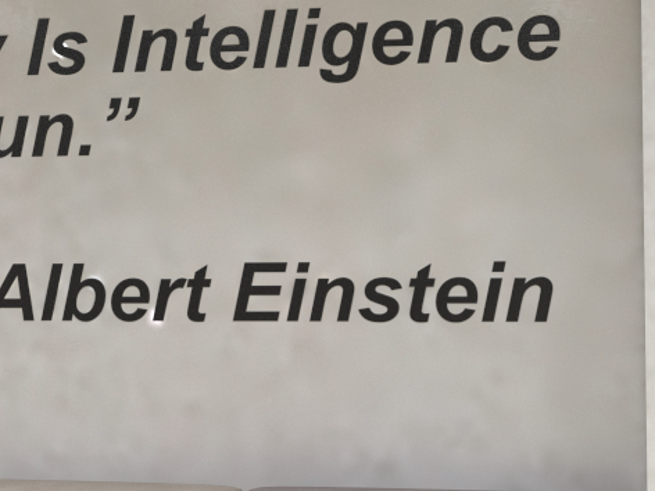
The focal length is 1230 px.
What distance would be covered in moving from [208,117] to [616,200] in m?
2.08

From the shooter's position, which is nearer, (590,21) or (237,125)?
(590,21)

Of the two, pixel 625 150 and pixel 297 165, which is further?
pixel 297 165

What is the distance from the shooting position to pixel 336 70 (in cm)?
609

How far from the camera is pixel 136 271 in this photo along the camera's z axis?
20.9ft

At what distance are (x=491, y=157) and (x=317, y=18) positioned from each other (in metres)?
1.12

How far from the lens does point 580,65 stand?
5770 millimetres

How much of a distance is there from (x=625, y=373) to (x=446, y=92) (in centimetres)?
160

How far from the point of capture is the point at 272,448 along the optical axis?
620cm

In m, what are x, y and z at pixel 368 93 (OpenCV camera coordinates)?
(0.20, -0.75, 6.05)

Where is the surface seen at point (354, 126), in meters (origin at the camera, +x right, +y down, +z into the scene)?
(0.13, -0.58, 6.07)

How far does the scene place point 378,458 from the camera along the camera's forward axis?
238 inches

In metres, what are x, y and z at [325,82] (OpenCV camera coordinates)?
(-0.01, -0.81, 6.11)

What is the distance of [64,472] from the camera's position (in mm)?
6496

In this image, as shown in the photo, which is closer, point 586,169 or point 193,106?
point 586,169

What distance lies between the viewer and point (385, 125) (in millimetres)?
6031

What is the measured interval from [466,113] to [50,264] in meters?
2.28

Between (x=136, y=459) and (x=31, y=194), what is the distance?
4.79 feet

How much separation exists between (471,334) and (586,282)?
613 mm

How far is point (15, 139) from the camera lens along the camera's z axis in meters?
6.56

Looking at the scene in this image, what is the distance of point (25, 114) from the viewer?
6.54m
